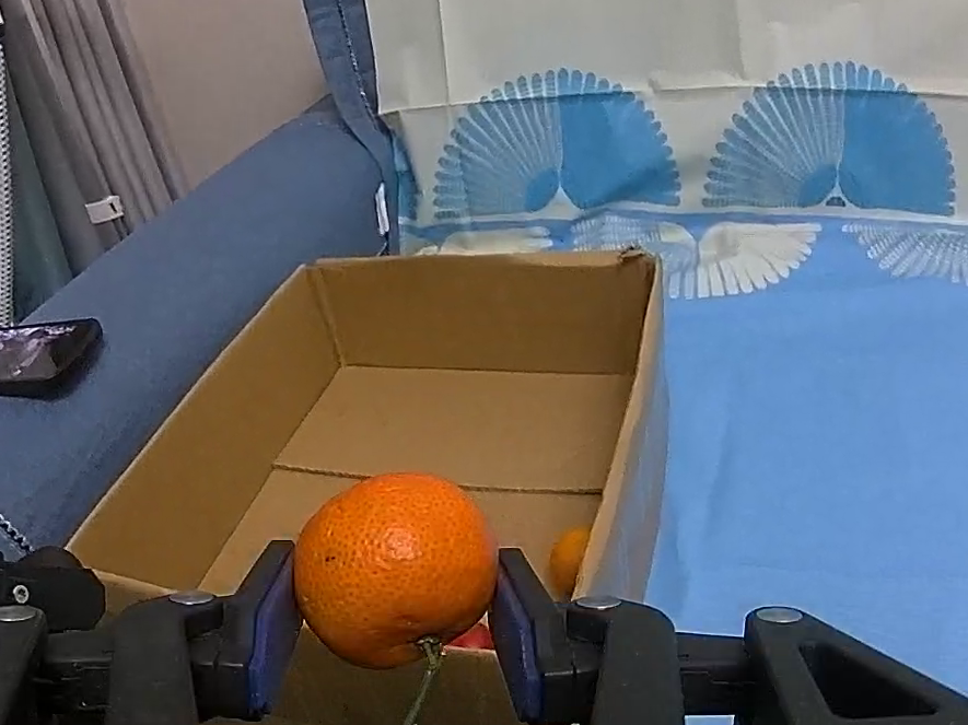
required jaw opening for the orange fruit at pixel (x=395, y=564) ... 3 centimeters
